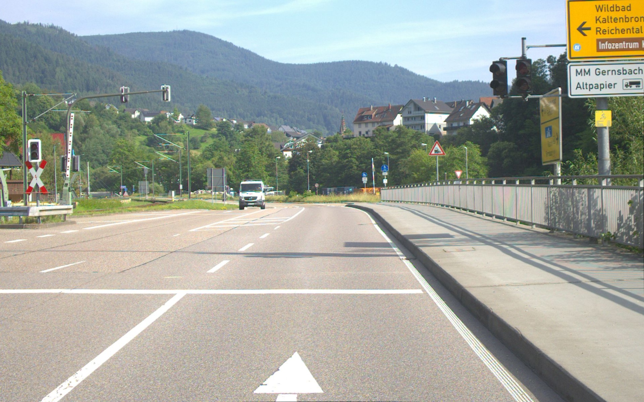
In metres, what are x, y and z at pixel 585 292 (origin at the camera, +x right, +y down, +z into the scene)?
(3.05, 1.09, 13.19)

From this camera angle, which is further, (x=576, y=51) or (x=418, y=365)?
(x=576, y=51)

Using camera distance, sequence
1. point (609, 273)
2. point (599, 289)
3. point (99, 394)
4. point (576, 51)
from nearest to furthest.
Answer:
1. point (99, 394)
2. point (599, 289)
3. point (609, 273)
4. point (576, 51)

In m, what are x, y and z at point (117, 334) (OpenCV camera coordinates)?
(-2.03, 1.37, 11.51)

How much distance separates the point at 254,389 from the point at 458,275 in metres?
7.83

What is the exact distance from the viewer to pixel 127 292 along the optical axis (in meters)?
15.6

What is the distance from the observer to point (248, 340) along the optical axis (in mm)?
11052

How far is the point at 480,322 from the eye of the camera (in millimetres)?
12272

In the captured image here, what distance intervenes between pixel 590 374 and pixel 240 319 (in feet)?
17.7

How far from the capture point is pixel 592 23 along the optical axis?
2015cm

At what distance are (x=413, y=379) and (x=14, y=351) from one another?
149 inches

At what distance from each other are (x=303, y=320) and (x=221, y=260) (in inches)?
368

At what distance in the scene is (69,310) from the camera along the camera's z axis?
13.6m

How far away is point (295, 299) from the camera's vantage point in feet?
47.8

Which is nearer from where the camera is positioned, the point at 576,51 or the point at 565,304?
the point at 565,304

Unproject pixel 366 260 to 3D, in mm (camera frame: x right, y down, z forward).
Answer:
(877, 1188, 21622)

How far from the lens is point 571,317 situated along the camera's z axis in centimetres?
1104

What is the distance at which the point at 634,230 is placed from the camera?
18020mm

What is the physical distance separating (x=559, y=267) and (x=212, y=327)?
6.28 meters

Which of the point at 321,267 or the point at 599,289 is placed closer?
the point at 599,289

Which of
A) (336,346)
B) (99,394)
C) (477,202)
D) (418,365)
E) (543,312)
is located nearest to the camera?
(99,394)

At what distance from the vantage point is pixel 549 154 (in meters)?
25.4

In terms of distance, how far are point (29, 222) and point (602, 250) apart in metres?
24.4
